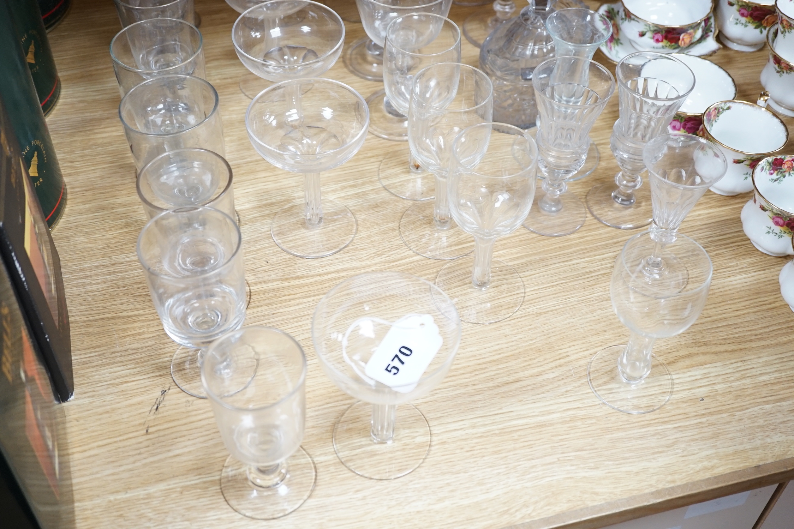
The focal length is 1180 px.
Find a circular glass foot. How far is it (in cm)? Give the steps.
Position in the image: (381, 453)
Edges: (333, 441), (429, 443)
Apparent size = √((429 - 333)² + (443 - 441)²) = 96 px
Physical size ≈ 6.6 cm
Distance from the camera = focal length × physical size / apparent size = 1180 × 6.6 / 96 = 81.1 cm
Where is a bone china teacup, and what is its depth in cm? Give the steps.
Position in the image: (741, 140)
Edges: (737, 193), (745, 101)
Apparent size = √((745 - 737)² + (193 - 101)²) = 92 px
Physical size ≈ 7.8 cm
Distance from the camera = focal length × physical size / apparent size = 1180 × 7.8 / 92 = 100.0 cm
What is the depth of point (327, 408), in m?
0.834
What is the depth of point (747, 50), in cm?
111.9
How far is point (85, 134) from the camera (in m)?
1.020
